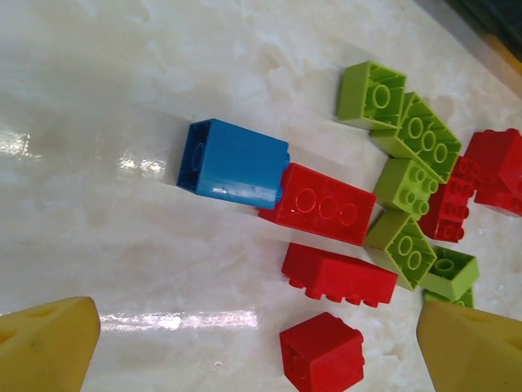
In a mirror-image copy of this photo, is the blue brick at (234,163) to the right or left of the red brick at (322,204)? right
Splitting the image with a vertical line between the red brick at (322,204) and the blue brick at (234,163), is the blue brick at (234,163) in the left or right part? left
